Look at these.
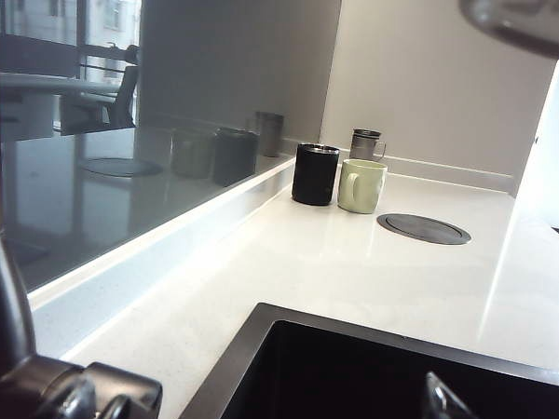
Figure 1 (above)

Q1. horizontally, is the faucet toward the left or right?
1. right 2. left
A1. 2

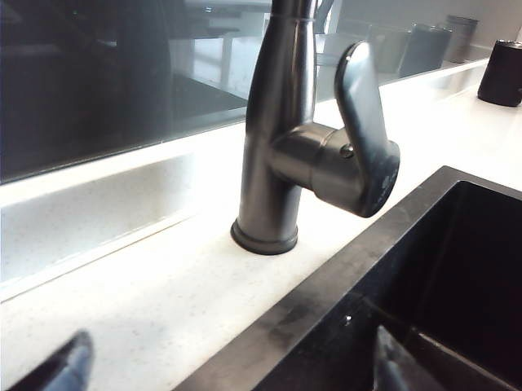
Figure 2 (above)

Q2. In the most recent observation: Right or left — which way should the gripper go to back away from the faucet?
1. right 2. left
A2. 2

